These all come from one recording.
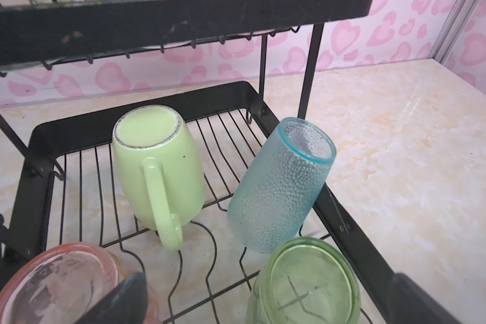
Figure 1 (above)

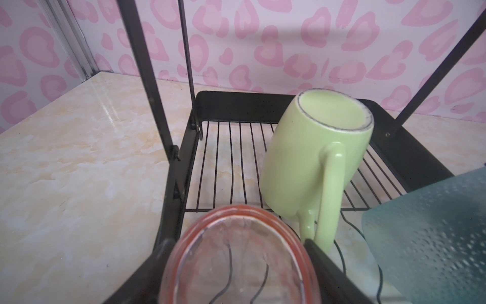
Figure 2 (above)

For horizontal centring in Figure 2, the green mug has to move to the left.
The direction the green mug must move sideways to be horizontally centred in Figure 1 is right.
